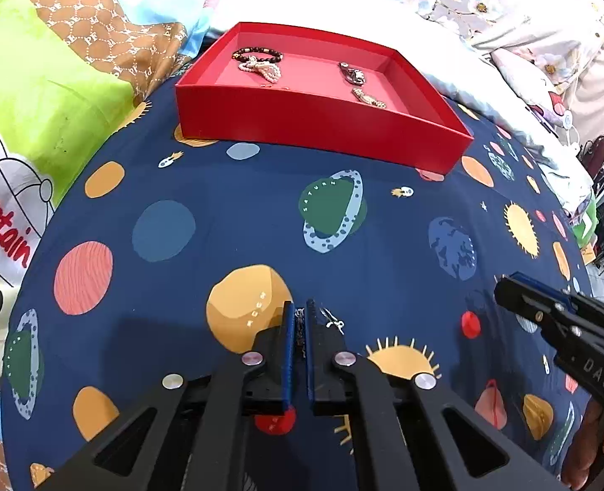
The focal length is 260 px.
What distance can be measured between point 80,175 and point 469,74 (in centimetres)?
76.4

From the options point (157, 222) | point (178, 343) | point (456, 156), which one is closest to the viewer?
point (178, 343)

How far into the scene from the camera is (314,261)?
14.9 cm

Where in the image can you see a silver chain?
(332, 319)

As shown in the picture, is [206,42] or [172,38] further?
[206,42]

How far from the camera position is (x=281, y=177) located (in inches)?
6.92

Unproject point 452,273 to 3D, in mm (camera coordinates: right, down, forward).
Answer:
(110, 21, 165)

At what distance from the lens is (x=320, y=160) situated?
7.52 inches

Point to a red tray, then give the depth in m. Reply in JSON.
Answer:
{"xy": [299, 115], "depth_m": 0.168}

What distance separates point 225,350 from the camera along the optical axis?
0.381 ft

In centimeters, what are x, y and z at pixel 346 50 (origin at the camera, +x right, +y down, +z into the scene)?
(6.7, -29.0, 30.2)

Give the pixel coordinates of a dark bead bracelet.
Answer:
[257,55]

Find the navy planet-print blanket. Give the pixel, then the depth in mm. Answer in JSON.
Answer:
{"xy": [215, 203], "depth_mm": 156}

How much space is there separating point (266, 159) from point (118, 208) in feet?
0.37

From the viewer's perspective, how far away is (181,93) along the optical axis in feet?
0.47

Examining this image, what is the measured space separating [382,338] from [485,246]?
13.6cm

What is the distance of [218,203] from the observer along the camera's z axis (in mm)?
157

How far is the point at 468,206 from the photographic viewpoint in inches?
8.05

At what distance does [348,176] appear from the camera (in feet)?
0.61

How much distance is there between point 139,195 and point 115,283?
65 millimetres

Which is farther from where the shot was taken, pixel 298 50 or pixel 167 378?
pixel 298 50
